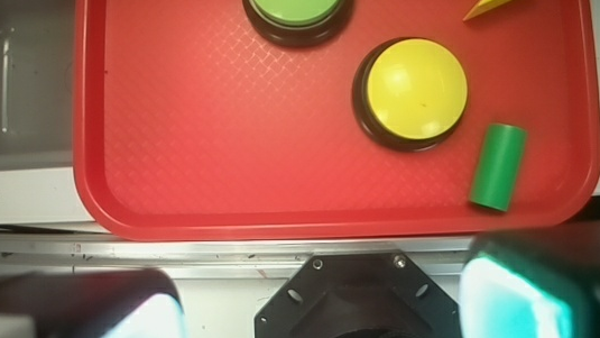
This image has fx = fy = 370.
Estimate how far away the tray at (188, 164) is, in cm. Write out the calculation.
Physical size ≈ 41.1 cm
Edges: (76, 62), (594, 62)
Apparent size = 594 - 76 = 518 px
Distance from the camera = focal length · physical size / apparent size = 370 · 41.1 / 518 = 29.4 cm
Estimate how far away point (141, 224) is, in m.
0.28
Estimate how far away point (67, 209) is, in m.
0.30
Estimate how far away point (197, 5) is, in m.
0.29
